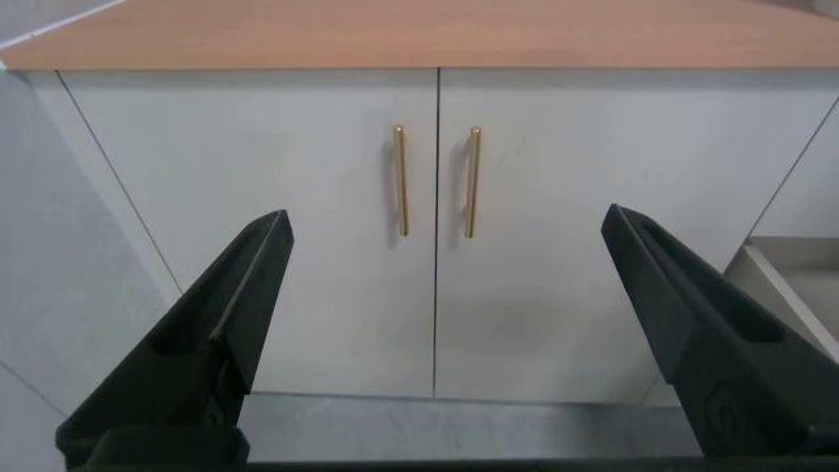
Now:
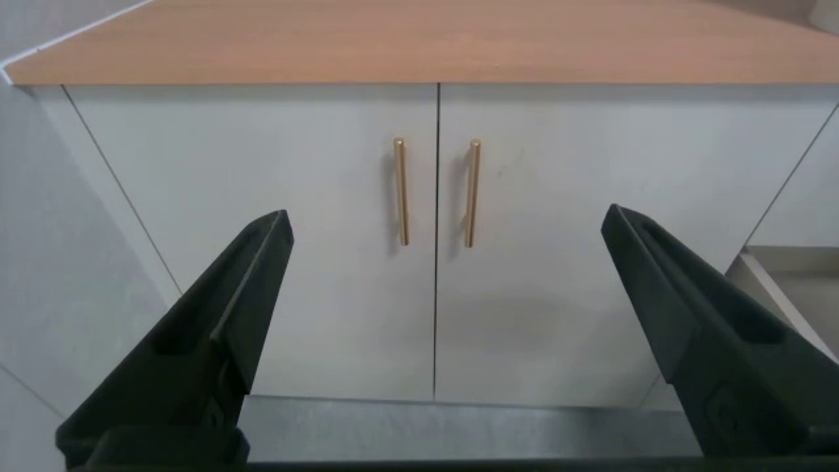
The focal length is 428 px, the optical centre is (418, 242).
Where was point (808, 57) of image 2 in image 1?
[813, 44]
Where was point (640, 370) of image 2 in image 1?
[640, 368]
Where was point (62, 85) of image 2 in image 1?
[56, 71]
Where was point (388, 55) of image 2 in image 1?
[388, 42]
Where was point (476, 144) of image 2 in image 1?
[476, 132]
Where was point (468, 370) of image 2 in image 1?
[468, 366]
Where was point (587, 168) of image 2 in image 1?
[590, 157]
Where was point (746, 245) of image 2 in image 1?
[749, 238]
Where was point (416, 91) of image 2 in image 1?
[416, 76]
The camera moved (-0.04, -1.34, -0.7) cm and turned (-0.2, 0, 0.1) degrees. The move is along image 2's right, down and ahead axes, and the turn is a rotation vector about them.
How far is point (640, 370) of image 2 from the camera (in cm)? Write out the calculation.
Same point in image 1: (640, 368)
Lens distortion: small
With the camera's turn undone = (640, 368) rotated by (0.2, 0, -0.1) degrees = (640, 366)
Shift in y = 366 - 370 = -4 px, too small to triangulate
Estimated depth ≈ 77.5 cm
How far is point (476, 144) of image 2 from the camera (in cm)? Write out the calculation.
Same point in image 1: (476, 132)
Lens distortion: small
With the camera's turn undone = (476, 132) rotated by (0.2, 0, -0.1) degrees = (476, 130)
Shift in y = 130 - 144 = -14 px
Pixels from centre = 130 - 242 = -112 px
Depth = (focal length × move down - pixels from centre × move ahead) / shift = (428 × (-1.34) - (-112) × (-0.7)) / (-14) = (-573.52 - 78.4) / (-14) = -651.92 / (-14) = 46.6 cm
